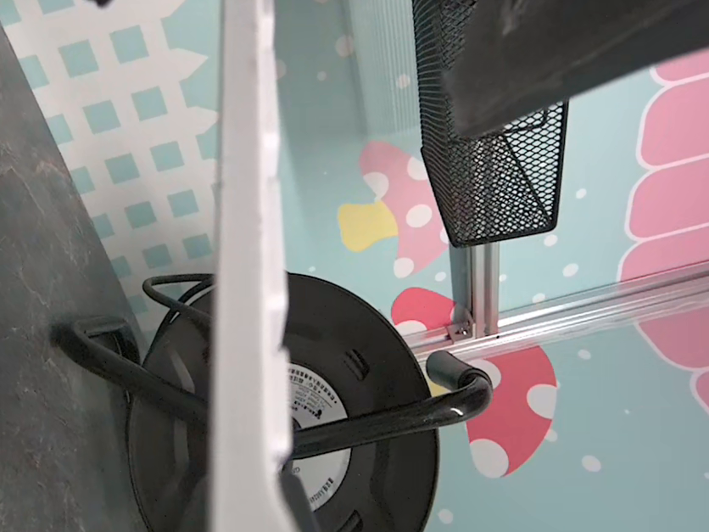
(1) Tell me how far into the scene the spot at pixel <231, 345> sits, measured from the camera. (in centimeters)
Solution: 6.0 centimeters
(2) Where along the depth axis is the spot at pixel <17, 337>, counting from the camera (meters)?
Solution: 0.354 meters
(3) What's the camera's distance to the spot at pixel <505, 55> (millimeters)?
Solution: 91 millimeters
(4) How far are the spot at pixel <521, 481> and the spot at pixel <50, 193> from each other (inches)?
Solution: 23.0 inches
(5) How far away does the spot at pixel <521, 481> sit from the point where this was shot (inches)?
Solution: 28.3 inches
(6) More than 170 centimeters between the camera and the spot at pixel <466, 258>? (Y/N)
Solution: N
